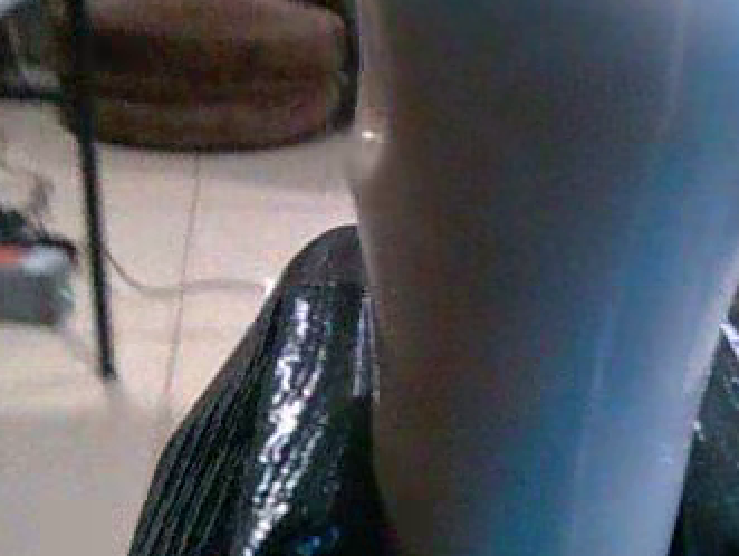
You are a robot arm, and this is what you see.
Question: Give me the range from the camera to the surface at [253, 409].
(1) 9.7 cm
(2) 4.3 cm
(3) 6.5 cm
(4) 14.6 cm
Answer: (3)

Question: Report the depth value at the surface at [186, 472].
(1) 6.4 cm
(2) 9.9 cm
Answer: (1)

Question: Please tell me the depth of the surface at [300, 378] as seen from the camera.
(1) 6.4 cm
(2) 3.7 cm
Answer: (1)

Question: What is the Euclidean distance between the surface at [300, 378] and the surface at [318, 344]?
Answer: 0.3 cm

